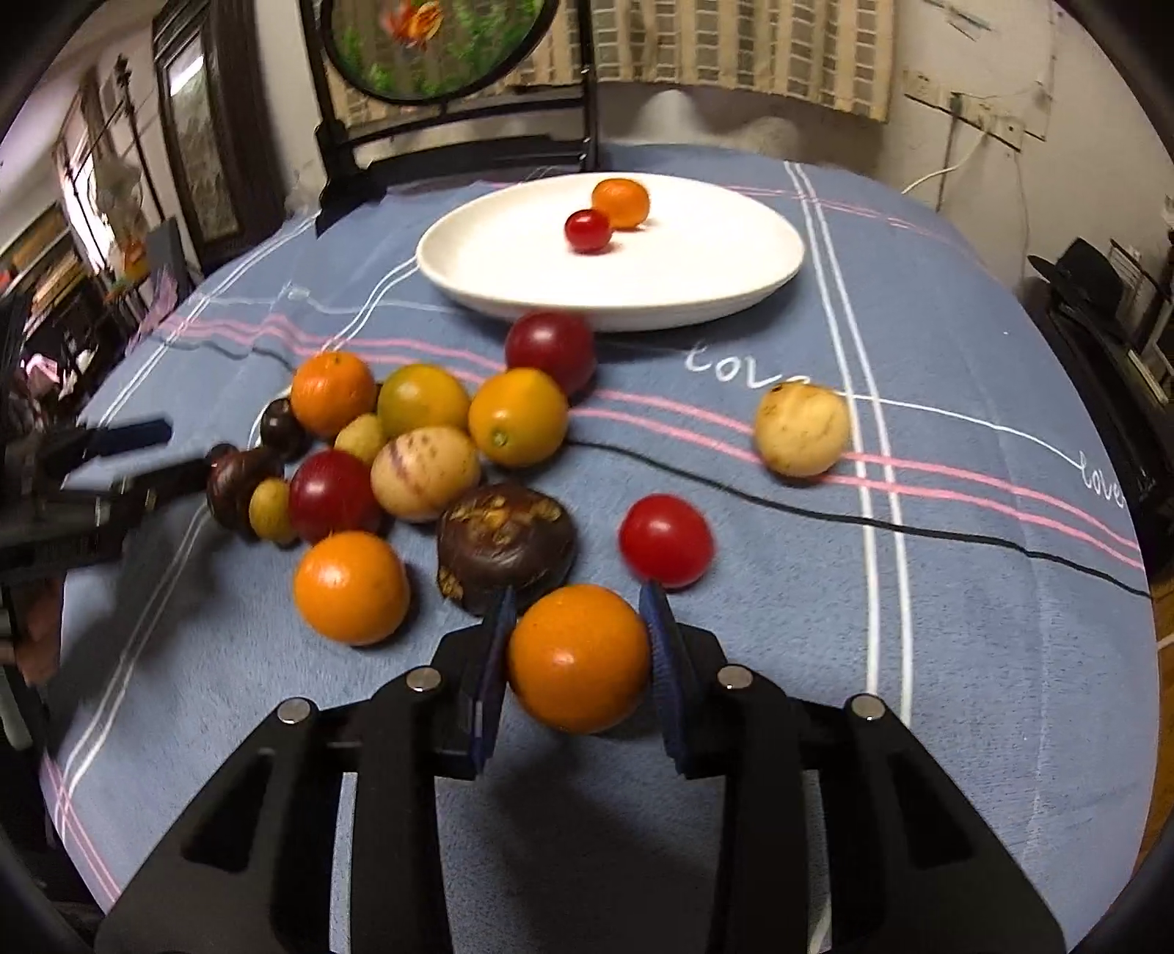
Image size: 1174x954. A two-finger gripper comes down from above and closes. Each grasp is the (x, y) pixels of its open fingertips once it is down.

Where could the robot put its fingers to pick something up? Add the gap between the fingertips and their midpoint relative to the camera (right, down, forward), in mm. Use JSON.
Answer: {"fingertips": [[732, 409], [858, 474]], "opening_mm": 58, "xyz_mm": [84, -15, 162]}

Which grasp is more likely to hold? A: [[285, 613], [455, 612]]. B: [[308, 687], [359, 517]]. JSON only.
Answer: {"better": "A", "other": "blocked"}

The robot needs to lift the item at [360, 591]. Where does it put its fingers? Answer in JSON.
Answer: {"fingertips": [[291, 605], [451, 594]]}

